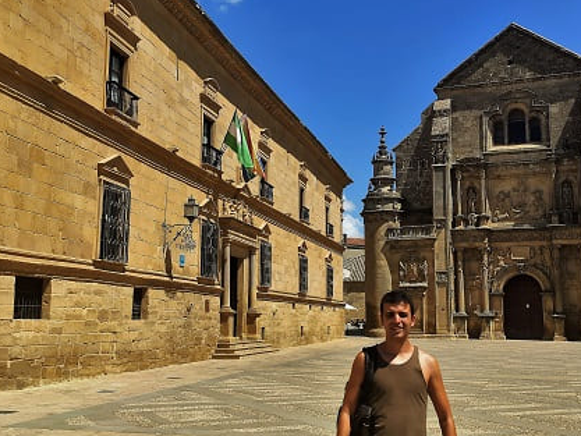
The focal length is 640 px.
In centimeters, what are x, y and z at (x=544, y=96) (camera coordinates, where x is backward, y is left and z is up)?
(-3423, -1368, 654)

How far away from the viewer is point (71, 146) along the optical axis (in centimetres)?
1183

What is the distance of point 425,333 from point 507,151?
10.8 metres

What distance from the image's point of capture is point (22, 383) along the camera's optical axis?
10.2 m

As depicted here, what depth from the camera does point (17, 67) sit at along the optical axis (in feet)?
33.6

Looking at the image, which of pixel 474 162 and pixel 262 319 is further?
pixel 474 162

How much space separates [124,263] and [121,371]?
2.13 metres

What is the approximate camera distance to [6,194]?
1005cm

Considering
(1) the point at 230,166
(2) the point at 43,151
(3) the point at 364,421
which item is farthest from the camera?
(1) the point at 230,166

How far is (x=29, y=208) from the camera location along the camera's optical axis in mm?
10597

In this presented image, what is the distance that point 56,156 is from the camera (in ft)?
37.3

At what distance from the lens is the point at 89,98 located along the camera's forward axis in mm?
12468

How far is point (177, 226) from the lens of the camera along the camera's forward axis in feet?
51.2

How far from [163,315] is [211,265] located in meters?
2.85

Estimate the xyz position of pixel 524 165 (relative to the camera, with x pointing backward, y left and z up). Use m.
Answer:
(-33.67, -12.40, 2.80)

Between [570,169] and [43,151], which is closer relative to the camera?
[43,151]

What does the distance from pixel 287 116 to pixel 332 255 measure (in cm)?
894

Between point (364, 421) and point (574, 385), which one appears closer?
point (364, 421)

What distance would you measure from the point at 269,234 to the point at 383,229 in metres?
14.3

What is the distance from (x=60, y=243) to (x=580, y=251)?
27.2 metres

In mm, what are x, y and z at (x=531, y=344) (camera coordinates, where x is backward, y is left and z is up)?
(-27701, -10499, -5523)

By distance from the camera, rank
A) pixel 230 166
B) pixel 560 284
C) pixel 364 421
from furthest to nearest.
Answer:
pixel 560 284 > pixel 230 166 > pixel 364 421

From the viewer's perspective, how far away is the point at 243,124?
19.7 meters
